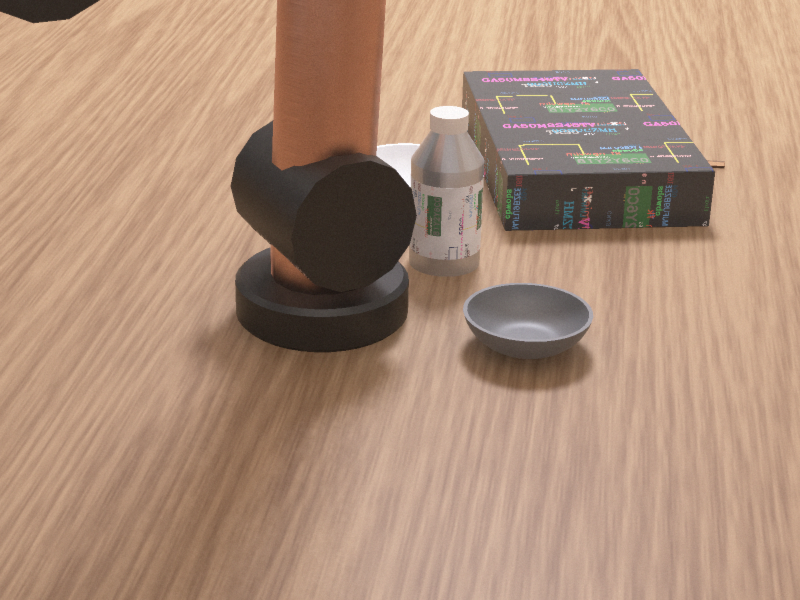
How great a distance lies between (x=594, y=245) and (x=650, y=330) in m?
0.155

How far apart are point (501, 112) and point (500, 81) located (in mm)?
90

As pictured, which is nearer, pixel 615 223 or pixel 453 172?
pixel 453 172

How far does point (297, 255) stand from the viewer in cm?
109.3

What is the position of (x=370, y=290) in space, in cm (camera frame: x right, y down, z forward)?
(-2.2, -0.7, 114.9)

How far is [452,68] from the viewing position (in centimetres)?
173.2

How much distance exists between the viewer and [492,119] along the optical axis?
4.704 feet

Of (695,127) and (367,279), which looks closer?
(367,279)

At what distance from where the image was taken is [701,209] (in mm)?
1345

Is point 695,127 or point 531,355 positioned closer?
point 531,355

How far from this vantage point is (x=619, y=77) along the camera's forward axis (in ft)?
5.086

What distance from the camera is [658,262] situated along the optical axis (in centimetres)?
128.6

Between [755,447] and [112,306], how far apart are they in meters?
0.491

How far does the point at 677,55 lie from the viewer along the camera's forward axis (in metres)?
1.790

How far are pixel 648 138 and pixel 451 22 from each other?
0.552 metres

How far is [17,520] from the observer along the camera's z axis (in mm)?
939

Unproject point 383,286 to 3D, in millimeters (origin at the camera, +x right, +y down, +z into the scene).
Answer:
(-12, -10, 1155)
